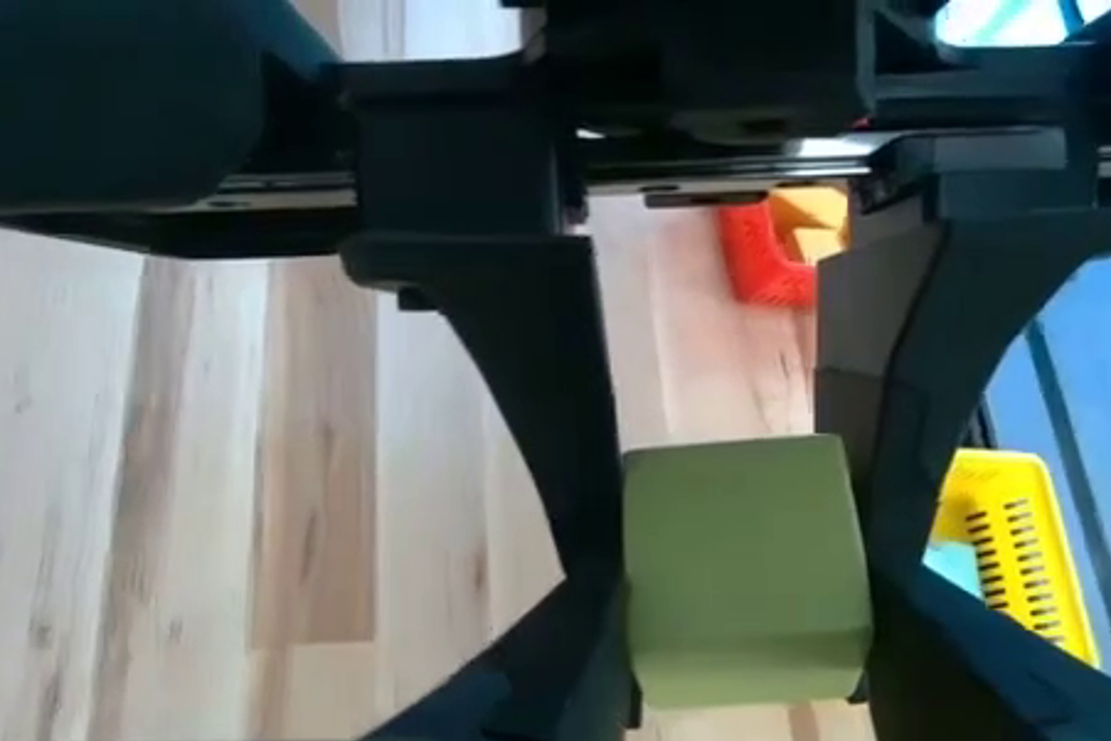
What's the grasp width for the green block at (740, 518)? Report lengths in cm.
2.8 cm
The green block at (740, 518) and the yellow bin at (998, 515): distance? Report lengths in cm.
36.8 cm
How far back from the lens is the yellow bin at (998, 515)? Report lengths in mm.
427 mm
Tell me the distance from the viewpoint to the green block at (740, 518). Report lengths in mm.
101 mm
